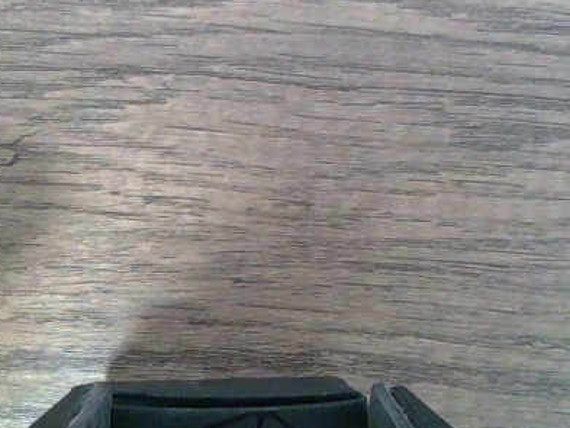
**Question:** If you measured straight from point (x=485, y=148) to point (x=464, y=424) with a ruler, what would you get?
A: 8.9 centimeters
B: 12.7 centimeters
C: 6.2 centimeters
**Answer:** C: 6.2 centimeters

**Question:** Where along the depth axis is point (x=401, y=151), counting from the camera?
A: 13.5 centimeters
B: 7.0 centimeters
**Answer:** A: 13.5 centimeters

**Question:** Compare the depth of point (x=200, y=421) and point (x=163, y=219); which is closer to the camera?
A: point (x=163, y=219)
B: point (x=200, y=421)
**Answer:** B: point (x=200, y=421)

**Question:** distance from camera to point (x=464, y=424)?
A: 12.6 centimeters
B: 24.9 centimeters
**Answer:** A: 12.6 centimeters

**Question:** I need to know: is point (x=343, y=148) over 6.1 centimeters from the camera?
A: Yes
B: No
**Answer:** A: Yes

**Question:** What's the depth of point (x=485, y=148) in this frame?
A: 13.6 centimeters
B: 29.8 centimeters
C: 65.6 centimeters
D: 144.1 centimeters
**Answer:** A: 13.6 centimeters

